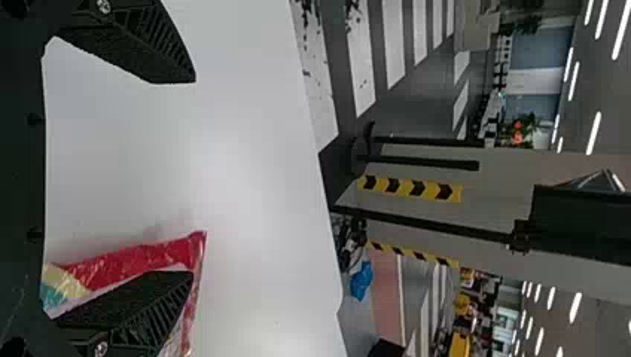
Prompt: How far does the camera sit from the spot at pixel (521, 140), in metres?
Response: 9.427 m, roughly.

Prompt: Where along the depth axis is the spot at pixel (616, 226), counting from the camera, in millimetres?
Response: It's roughly 1257 mm from the lens.

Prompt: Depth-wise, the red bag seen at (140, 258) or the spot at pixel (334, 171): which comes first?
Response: The red bag seen at (140, 258) is nearer.

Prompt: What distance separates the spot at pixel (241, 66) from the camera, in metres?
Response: About 0.417 m from the camera.

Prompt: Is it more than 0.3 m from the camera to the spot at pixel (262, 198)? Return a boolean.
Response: true

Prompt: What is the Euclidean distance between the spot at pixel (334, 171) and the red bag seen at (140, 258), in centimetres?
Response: They're about 203.4 cm apart.

